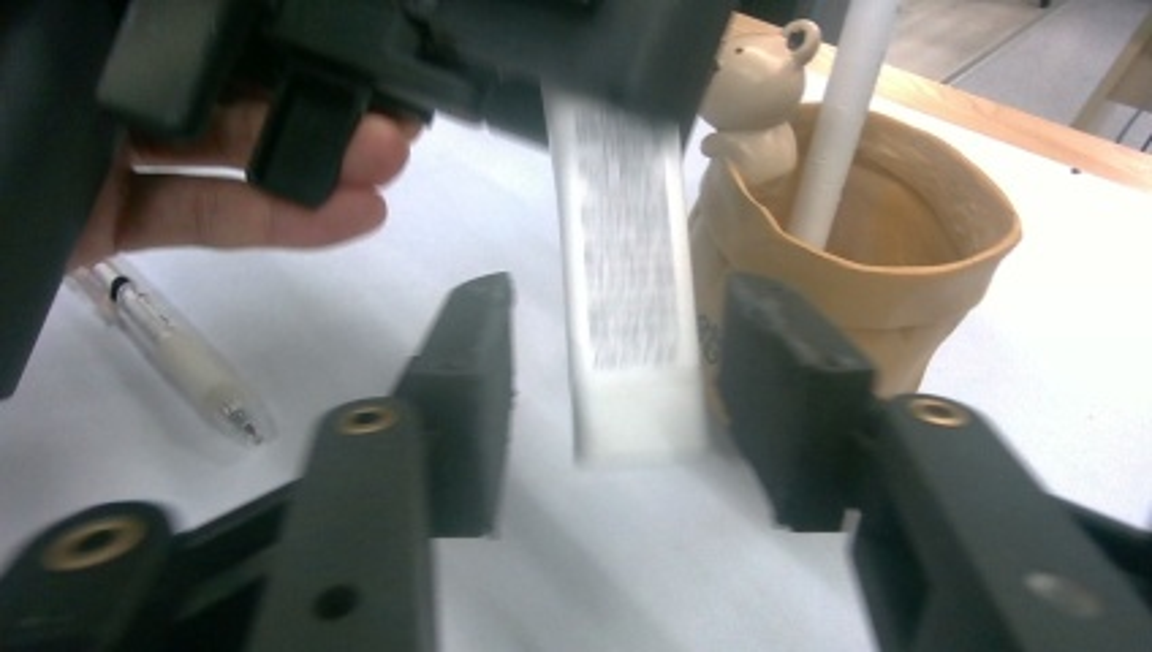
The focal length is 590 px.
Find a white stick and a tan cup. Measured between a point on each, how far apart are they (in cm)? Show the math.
White stick: pixel (870, 42), depth ~ 15.0 cm
Tan cup: pixel (925, 232), depth ~ 16.7 cm
Difference across the image ~ 5.2 cm
Depth difference = 16.7 - 15.0 = 1.7 cm
Total distance = sqrt(difference across the image**2 + depth difference**2) = sqrt(5.2**2 + 1.7**2) = 5.5 cm
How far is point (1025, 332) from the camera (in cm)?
21.8
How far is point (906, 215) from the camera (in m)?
0.172
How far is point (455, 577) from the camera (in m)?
0.152
